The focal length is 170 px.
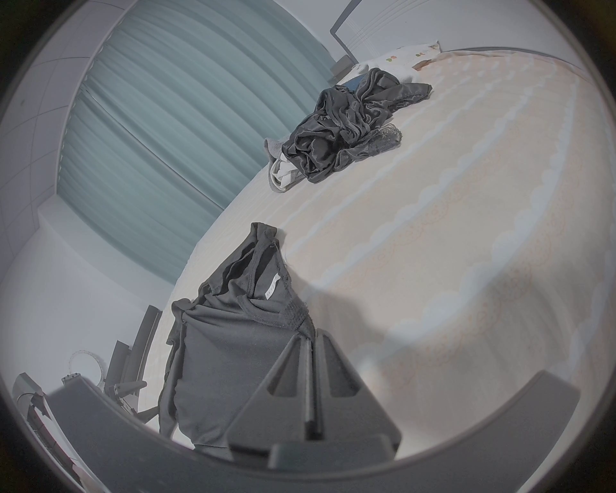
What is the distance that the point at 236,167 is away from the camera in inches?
54.11

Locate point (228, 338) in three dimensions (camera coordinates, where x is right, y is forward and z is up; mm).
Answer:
(-102, 187, -118)

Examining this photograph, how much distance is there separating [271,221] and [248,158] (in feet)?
4.391

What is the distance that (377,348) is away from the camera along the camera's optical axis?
9.0cm

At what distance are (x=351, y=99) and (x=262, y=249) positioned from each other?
0.345 meters

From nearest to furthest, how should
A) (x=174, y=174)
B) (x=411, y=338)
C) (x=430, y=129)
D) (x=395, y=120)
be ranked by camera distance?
(x=411, y=338) → (x=430, y=129) → (x=395, y=120) → (x=174, y=174)

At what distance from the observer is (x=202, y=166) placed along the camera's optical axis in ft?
4.263

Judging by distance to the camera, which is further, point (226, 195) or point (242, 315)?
point (226, 195)

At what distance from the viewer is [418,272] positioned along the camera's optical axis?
99mm

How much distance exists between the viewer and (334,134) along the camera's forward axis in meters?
0.235

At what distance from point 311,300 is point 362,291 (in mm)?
50

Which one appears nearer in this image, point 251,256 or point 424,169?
point 424,169

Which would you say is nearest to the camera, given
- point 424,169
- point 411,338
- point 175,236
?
point 411,338

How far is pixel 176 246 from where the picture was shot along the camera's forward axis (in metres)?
1.762

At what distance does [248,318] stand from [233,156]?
1.557 meters

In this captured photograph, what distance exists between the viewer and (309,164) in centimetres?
27.5

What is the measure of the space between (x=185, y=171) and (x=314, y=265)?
1.774 meters

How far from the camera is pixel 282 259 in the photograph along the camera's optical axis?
21.7cm

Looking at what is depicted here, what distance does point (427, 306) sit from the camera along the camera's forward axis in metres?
0.084

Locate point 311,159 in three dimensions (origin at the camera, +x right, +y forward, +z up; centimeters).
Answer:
(0.7, 26.0, 14.8)

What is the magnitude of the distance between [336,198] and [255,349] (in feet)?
0.671

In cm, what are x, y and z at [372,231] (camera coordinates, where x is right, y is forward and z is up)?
(6.1, 14.7, 1.4)

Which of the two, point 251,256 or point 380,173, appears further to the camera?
point 251,256
